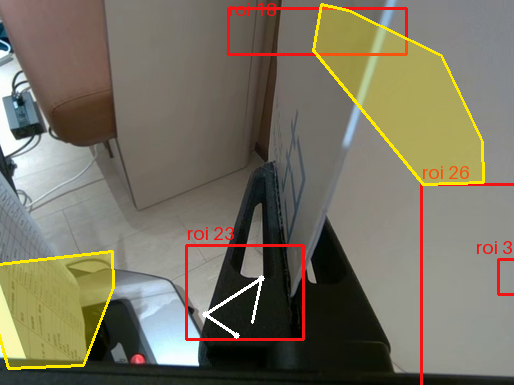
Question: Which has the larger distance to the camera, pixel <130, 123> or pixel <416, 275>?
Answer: That would be pixel <130, 123>.

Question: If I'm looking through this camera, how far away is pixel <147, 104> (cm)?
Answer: 85.2 cm, roughly.

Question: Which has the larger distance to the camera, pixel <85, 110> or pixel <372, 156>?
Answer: I think pixel <85, 110>.

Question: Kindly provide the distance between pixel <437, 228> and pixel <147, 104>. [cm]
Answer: Roughly 69.1 cm in a straight line.

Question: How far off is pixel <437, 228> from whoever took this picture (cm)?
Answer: The depth is 53.8 cm.

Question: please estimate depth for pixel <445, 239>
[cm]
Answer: About 54.0 cm from the camera.

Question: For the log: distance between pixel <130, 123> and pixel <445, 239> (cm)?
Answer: Approximately 73.1 cm.

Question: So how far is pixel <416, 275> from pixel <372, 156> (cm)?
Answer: roughly 24.1 cm

